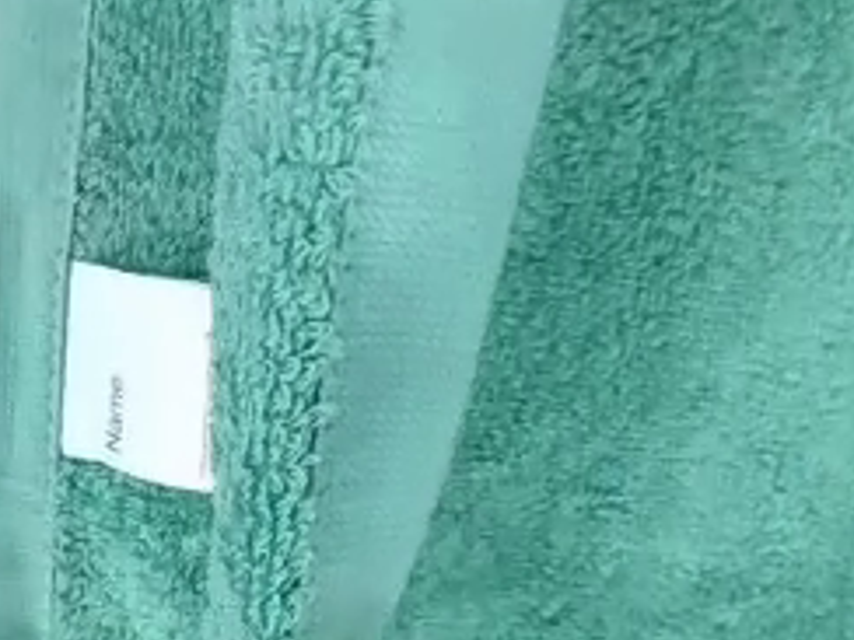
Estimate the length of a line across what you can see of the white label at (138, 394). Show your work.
Real span ≈ 3.2 cm
Edge pixels: (135, 478), (144, 279)
Span in the image = sqrt((144 - 135)^2 + (478 - 279)^2) = 199 px
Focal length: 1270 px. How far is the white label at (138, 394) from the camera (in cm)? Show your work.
Depth = focal length * real span / span in the image = 1270 * 3.2 / 199 = 20.4 cm
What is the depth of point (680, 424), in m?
0.19
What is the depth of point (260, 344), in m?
0.14
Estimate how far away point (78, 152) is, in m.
0.18
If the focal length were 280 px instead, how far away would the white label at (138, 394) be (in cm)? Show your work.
Depth = focal length * real span / span in the image = 280 * 3.2 / 199 = 4.5 cm
